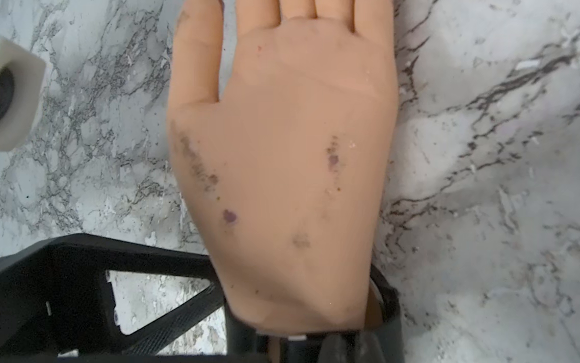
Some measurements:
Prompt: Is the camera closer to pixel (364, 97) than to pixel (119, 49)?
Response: yes

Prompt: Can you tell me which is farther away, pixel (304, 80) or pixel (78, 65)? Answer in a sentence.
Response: Pixel (78, 65) is the farther one.

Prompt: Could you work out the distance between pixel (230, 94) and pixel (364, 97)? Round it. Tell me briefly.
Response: Roughly 5 cm in a straight line.

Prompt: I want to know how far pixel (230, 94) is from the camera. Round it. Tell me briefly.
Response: Around 12 cm.

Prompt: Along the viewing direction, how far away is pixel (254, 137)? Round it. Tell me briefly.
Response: 11 cm or so.

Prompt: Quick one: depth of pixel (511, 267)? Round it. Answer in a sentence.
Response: I'd say 10 cm.

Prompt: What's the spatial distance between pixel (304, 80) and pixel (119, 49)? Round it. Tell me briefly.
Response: approx 23 cm

